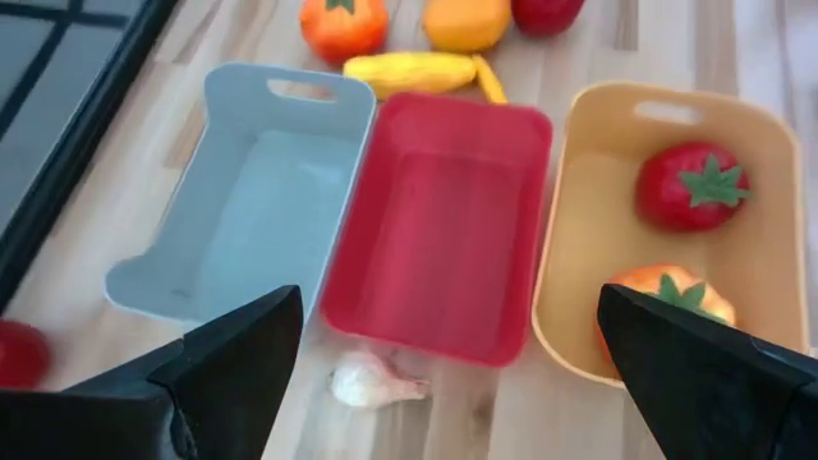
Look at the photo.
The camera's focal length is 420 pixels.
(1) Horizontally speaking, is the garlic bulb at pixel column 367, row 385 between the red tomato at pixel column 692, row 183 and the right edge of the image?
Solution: No
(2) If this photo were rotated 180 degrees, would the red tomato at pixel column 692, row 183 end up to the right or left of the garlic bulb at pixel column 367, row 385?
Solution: Left
